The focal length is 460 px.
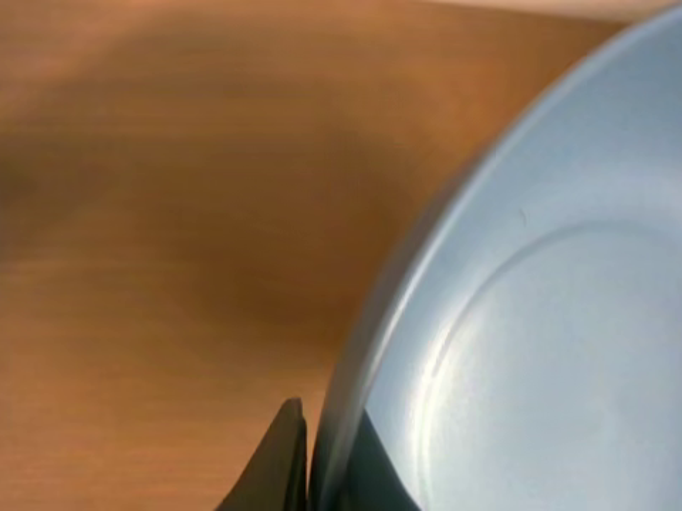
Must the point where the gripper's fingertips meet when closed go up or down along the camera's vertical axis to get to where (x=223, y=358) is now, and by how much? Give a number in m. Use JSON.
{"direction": "down", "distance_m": 0.029}

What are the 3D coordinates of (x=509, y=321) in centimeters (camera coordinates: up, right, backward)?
(-1.6, 4.0, -11.4)

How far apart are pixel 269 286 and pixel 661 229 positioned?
0.22m

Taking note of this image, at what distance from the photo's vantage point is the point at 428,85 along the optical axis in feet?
1.23

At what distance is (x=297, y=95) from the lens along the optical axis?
348 millimetres

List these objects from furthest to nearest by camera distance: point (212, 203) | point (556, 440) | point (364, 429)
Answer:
point (212, 203) → point (556, 440) → point (364, 429)

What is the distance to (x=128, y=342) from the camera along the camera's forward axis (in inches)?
10.66

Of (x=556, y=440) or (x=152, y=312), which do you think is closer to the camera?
(x=556, y=440)

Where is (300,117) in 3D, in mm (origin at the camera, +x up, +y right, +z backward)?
(103, -31, -343)

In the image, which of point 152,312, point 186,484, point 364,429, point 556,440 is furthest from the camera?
point 152,312

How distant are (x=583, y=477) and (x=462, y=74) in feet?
1.10

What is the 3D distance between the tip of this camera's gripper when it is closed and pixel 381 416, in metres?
0.02

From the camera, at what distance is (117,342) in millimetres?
269

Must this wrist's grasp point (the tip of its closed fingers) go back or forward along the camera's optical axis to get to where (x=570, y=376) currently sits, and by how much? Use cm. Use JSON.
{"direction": "forward", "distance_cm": 2.6}

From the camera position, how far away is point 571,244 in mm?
116

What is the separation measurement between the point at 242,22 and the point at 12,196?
0.21 metres

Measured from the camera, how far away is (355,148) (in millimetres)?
344

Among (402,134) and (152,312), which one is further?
(402,134)

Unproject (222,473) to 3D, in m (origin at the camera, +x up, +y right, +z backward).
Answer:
(-0.126, -0.069, -0.261)

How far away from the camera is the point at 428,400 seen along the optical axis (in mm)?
110

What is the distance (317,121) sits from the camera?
0.34 m

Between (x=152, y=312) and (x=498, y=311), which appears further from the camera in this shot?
(x=152, y=312)

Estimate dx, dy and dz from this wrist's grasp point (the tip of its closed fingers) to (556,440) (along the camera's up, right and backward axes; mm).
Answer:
(-13, 62, -27)

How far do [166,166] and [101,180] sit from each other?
0.04 metres

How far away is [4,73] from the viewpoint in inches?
11.99

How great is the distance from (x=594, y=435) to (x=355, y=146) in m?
0.26

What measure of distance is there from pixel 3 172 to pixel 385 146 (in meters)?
0.26
